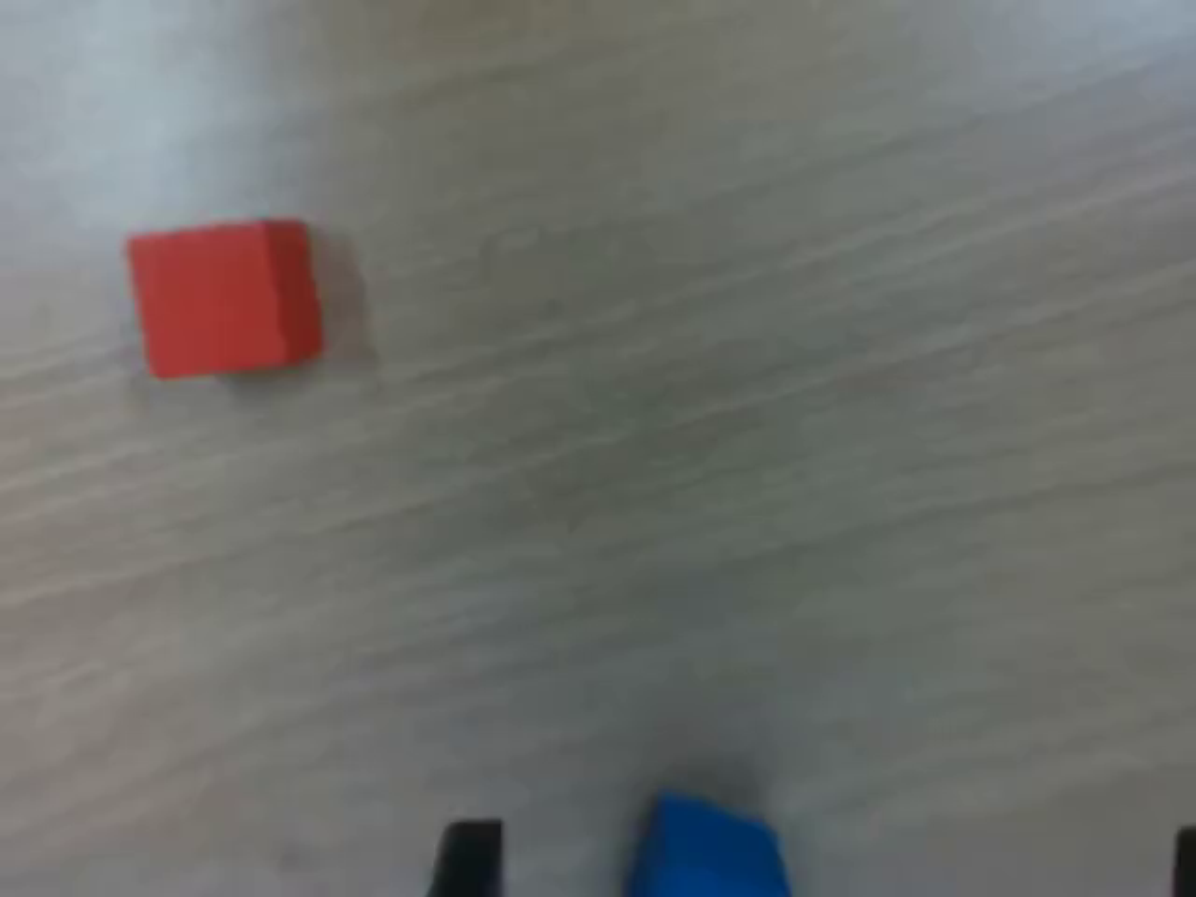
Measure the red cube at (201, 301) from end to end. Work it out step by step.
True size ≈ 3.3 cm
Edges: (139, 310), (315, 286)
Size in pixels = √((315 - 139)² + (310 - 286)²) = 178 px
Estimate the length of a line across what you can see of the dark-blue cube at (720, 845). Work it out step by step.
True size ≈ 2.7 cm
Edges: (641, 845), (778, 845)
Size in pixels = 778 - 641 = 137 px
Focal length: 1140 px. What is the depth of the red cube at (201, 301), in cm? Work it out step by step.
Distance = focal length · true size / size in pixels = 1140 · 3.3 / 178 = 21.1 cm
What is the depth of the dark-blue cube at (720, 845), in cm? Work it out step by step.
Distance = focal length · true size / size in pixels = 1140 · 2.7 / 137 = 22.5 cm
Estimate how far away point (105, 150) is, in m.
0.224
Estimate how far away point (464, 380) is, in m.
0.228
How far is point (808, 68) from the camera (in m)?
0.220
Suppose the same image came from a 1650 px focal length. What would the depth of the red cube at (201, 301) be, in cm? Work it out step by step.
Distance = focal length · true size / size in pixels = 1650 · 3.3 / 178 = 30.6 cm
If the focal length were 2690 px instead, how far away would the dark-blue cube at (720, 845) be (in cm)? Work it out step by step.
Distance = focal length · true size / size in pixels = 2690 · 2.7 / 137 = 53.0 cm
